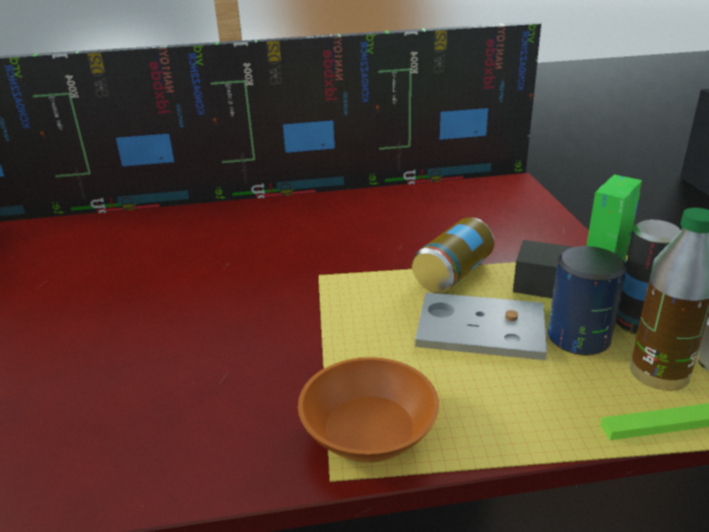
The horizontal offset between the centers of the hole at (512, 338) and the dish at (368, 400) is 0.217 m.
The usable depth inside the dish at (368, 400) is 0.034 m.
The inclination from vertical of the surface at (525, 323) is 90 deg.
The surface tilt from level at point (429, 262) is 90 deg.
